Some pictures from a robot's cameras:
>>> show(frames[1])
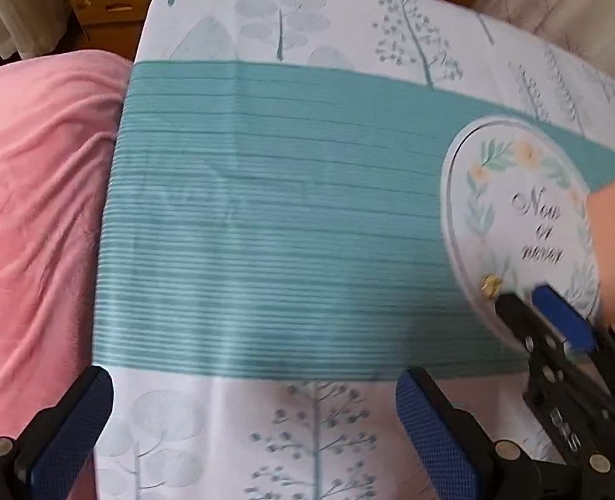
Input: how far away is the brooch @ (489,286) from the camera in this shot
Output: about 25.0 centimeters
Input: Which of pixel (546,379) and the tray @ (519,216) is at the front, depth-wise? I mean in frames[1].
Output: pixel (546,379)
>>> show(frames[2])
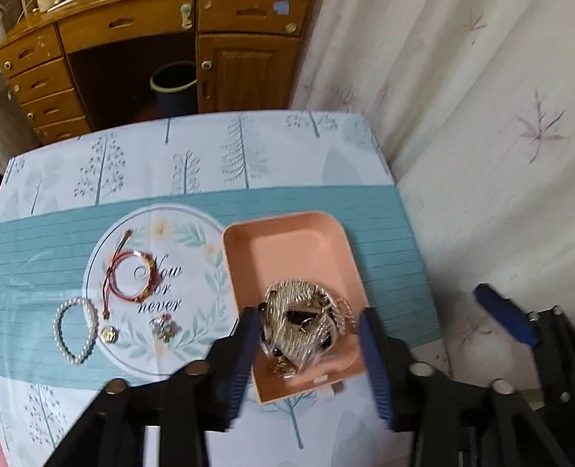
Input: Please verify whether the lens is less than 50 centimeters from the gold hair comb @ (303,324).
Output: yes
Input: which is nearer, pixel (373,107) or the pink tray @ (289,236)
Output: the pink tray @ (289,236)
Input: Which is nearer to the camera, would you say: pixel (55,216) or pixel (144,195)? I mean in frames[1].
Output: pixel (144,195)
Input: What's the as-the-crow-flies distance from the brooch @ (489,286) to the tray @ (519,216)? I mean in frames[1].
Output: about 6.9 centimeters
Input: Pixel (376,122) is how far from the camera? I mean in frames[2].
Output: about 49.0 centimeters
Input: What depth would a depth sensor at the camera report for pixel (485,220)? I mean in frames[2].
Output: about 25.5 centimeters
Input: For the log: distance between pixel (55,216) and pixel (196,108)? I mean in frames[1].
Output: about 24.1 centimeters
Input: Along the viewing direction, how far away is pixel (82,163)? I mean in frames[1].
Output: about 37.6 centimeters
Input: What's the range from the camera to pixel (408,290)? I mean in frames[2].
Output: about 33.5 centimeters
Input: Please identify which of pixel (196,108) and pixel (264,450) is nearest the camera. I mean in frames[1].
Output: pixel (264,450)
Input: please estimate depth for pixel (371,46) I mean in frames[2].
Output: about 45.6 centimeters
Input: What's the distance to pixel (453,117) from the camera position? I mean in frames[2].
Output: about 26.7 centimeters
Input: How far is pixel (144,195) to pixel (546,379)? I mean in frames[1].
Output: about 25.6 centimeters
